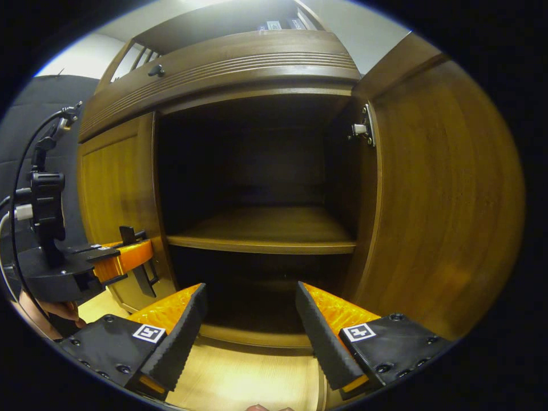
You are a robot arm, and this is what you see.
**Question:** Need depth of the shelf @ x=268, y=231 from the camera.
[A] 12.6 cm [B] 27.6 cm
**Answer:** [B]

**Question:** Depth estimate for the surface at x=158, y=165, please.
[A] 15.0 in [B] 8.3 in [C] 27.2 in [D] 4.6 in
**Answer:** [B]

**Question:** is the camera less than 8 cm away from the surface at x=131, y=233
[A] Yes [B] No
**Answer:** [B]

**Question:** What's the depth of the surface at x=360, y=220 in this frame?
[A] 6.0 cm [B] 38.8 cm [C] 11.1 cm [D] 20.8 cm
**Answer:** [D]

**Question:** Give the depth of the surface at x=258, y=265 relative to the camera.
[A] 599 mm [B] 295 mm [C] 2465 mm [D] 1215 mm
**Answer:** [A]

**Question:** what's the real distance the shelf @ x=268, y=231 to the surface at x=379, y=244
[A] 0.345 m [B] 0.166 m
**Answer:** [B]

